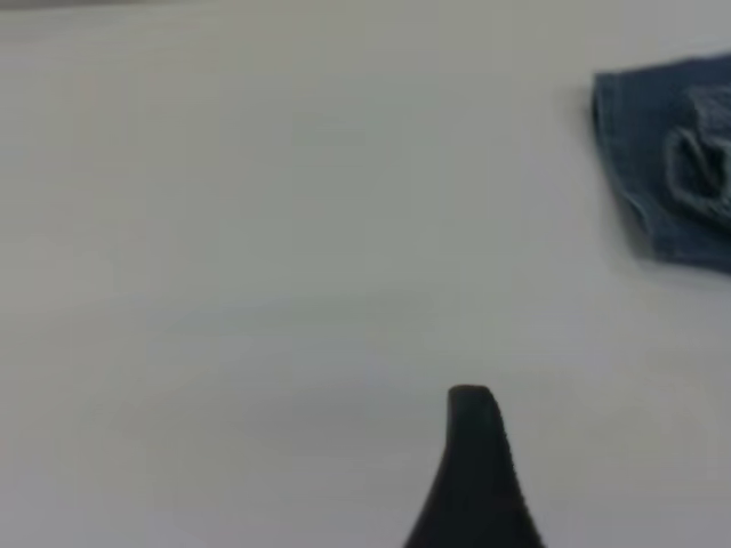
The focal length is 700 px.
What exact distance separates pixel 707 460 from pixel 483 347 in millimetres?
151

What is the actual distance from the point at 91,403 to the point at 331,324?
162mm

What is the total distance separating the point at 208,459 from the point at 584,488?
228 mm

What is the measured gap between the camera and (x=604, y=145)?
0.570 m

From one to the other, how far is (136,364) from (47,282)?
0.100 meters

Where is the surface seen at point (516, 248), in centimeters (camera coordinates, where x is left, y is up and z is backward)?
(-10.7, 2.6, -52.1)

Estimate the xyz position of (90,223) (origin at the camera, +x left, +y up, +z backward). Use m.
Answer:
(0.214, 0.045, -0.534)

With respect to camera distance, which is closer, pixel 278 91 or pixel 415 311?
pixel 415 311

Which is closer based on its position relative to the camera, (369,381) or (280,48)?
(369,381)

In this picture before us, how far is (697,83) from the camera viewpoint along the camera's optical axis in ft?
1.904

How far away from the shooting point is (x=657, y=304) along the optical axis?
19.43 inches

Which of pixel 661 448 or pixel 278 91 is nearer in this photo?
pixel 661 448

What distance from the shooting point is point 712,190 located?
500mm

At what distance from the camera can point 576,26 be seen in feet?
2.177

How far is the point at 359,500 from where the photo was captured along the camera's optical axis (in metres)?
0.418

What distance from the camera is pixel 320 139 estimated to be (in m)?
0.585

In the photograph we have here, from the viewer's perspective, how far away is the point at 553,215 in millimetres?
538

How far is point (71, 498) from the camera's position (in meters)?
0.419

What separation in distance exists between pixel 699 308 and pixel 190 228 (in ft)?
1.224

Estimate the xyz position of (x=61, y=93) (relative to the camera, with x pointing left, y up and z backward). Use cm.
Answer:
(27.1, 16.5, -61.4)

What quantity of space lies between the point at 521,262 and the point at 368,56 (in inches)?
10.15
